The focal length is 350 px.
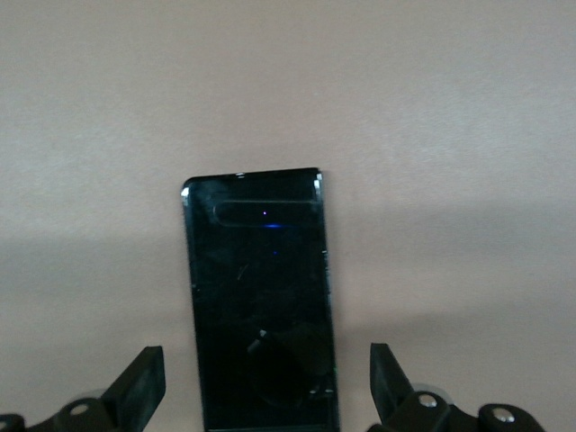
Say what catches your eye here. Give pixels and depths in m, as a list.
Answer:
- black slab phone [259,307]: 0.180 m

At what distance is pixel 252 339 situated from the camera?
181 millimetres

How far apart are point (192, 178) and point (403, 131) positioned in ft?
0.376

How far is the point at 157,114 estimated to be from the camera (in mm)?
181

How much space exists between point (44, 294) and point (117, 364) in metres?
0.053

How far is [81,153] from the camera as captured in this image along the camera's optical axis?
18.0 centimetres

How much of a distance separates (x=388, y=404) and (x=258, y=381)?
83 millimetres

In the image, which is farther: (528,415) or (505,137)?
(505,137)

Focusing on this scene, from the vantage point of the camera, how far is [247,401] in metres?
0.183

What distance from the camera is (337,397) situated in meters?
0.186

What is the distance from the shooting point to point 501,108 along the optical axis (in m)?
0.189

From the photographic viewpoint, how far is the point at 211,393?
7.15 inches

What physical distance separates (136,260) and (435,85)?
185 millimetres

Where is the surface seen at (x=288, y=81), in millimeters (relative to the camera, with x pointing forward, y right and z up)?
(184, -1, 73)

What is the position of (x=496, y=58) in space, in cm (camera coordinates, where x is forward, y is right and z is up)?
(18.8, 11.2, 8.7)

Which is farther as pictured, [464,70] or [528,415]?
[464,70]

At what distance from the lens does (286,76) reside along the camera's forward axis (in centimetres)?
18.3
